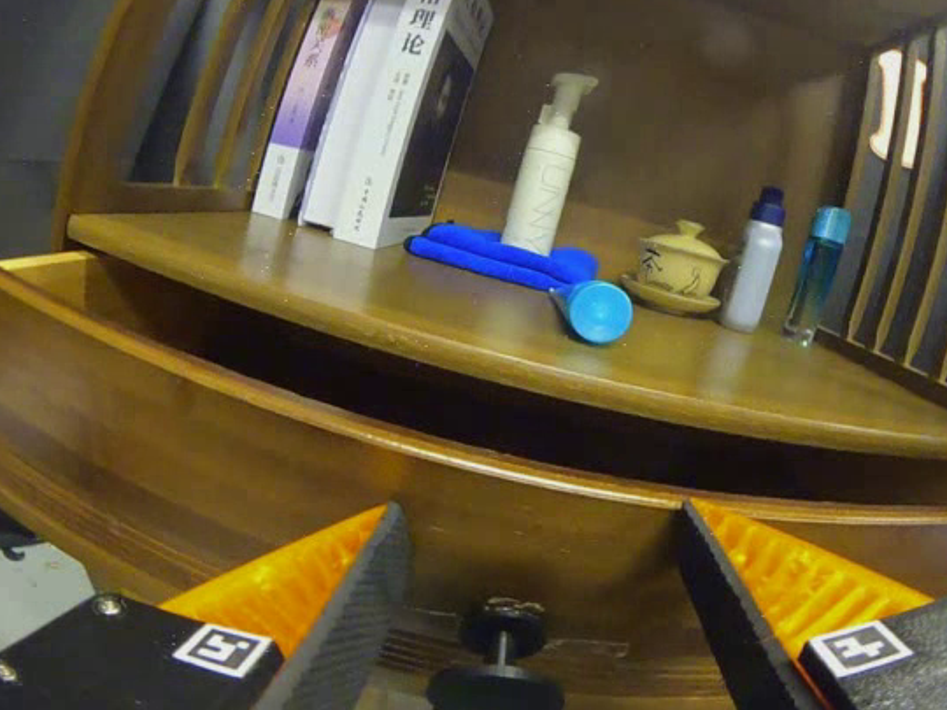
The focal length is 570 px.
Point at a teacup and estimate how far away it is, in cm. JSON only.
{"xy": [677, 269], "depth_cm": 45.6}
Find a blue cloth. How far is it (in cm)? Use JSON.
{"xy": [498, 255], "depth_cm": 42.4}
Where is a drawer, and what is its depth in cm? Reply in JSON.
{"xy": [228, 461], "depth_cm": 14.3}
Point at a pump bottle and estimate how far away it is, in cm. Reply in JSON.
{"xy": [548, 167], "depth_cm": 46.0}
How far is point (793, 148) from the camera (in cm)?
55.8
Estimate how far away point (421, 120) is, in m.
0.42
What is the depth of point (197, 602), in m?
0.08
